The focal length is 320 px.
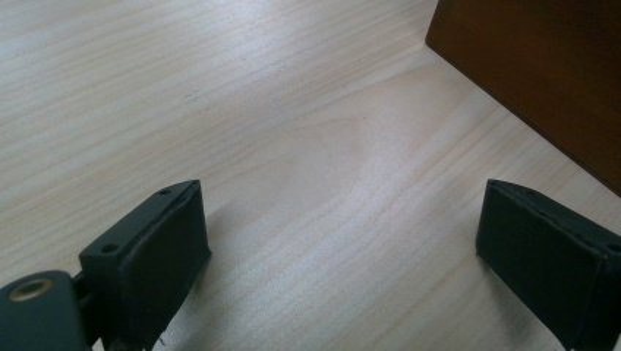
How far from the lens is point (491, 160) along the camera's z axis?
0.131 m

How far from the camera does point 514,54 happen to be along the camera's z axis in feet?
0.422

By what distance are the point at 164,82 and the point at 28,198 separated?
0.219 ft

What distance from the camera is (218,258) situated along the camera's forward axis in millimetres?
110

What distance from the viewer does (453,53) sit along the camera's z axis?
0.150 meters

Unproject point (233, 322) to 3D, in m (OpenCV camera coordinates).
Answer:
(-0.025, 0.047, 0.102)

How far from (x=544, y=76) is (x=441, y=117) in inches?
1.58

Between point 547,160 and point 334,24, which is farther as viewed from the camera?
point 334,24

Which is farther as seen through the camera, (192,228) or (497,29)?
(497,29)

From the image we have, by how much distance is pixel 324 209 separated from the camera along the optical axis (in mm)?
120

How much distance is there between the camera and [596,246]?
0.202ft

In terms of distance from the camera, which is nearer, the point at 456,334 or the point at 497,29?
the point at 456,334

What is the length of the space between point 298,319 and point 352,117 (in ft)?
0.272

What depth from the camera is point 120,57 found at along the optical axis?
0.145 metres

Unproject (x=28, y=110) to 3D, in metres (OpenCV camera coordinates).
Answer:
(-0.117, -0.027, 0.131)

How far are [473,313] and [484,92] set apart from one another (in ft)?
0.321

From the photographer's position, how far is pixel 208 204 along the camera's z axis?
0.389 ft

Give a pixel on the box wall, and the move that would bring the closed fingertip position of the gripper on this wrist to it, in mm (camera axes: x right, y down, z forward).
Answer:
(542, 72), offset (82, -48, 11)
